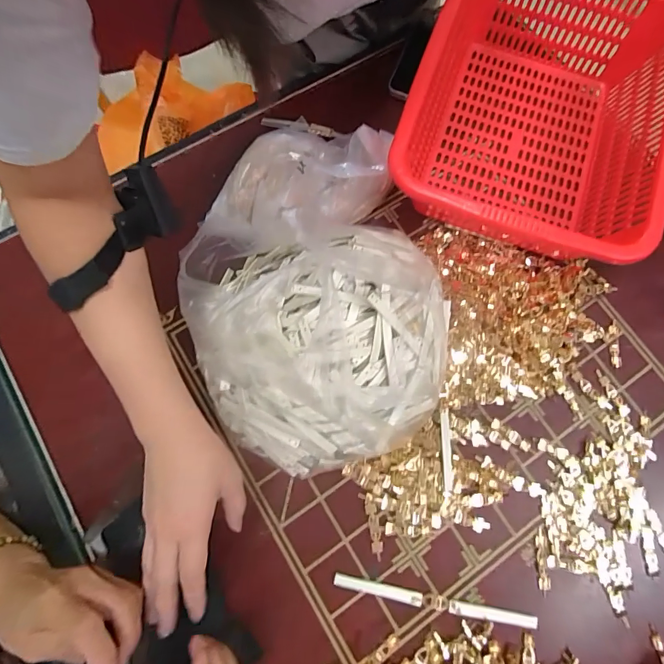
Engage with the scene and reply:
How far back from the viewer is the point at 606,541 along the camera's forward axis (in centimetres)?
44.6

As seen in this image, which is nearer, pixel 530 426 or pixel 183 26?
pixel 530 426

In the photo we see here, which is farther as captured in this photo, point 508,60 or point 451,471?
point 508,60

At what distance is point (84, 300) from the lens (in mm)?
348

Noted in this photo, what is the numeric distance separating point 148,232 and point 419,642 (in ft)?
1.648

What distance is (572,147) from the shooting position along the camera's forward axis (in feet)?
1.729

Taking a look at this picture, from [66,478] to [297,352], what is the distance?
31.3 cm

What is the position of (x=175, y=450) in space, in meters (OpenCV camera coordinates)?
(-0.132, 0.100, 0.372)

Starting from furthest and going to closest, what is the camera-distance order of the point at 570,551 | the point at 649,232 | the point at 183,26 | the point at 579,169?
the point at 183,26 → the point at 579,169 → the point at 570,551 → the point at 649,232

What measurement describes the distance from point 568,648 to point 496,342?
0.328 m

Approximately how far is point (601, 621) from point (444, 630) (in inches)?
6.82

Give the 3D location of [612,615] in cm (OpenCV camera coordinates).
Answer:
(30.7, 30.6, 43.5)

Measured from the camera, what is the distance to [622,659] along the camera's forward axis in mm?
429

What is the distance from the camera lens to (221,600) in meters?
0.451

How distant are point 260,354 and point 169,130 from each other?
67.3 centimetres

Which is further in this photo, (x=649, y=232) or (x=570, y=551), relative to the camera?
(x=570, y=551)

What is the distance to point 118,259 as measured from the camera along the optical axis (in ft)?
1.180

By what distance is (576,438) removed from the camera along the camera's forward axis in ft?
1.527

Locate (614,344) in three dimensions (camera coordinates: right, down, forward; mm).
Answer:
(363, 15, 478)

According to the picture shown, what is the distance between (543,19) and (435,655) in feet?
2.657

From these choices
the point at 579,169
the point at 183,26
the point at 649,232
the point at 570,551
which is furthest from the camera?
the point at 183,26

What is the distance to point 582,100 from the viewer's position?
53.5cm

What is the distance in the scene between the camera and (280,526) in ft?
1.563
